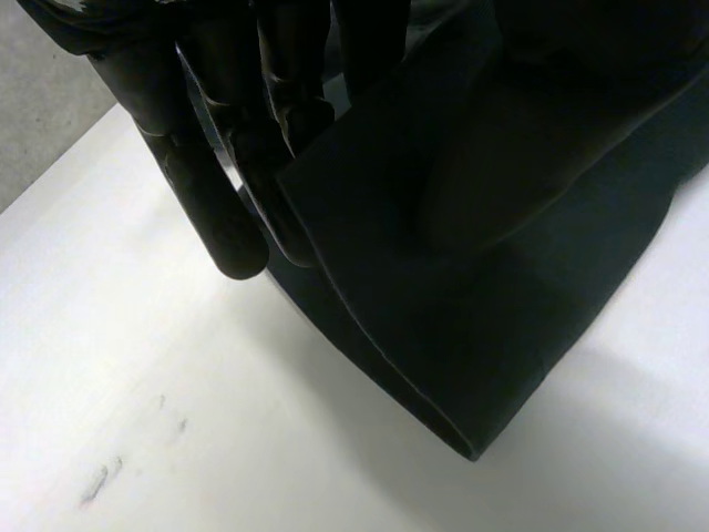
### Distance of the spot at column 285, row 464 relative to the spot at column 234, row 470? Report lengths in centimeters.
2.4 centimeters

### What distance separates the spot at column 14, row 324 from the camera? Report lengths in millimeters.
363 millimeters

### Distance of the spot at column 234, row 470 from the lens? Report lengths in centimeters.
18.4 centimeters

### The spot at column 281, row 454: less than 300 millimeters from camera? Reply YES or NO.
YES

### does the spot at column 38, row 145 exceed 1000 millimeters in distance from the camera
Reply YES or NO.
NO

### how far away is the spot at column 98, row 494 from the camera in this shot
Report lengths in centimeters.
20.5 centimeters

